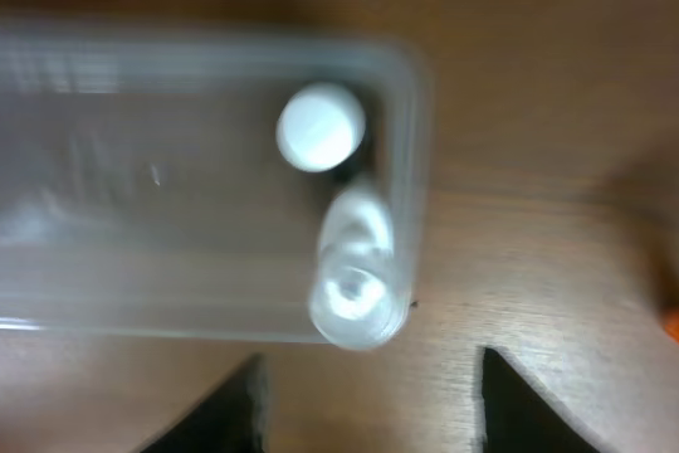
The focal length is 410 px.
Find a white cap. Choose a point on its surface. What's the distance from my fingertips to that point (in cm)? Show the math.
Where the fingertips would meet: at (356, 375), depth ≈ 9.5 cm
White cap: at (323, 123), depth ≈ 15.8 cm
Ahead = object depth − fingertip depth = 15.8 − 9.5 = 6.3 cm
Right of the fingertips ≈ -1.3 cm
Down from the fingertips ≈ -7.4 cm
Total distance = √(ahead² + right² + down²) = √(6.3² + (-1.3)² + (-7.4)²) = 9.8 cm
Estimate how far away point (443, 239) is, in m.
0.288
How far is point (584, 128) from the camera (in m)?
0.269
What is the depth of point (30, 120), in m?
0.274
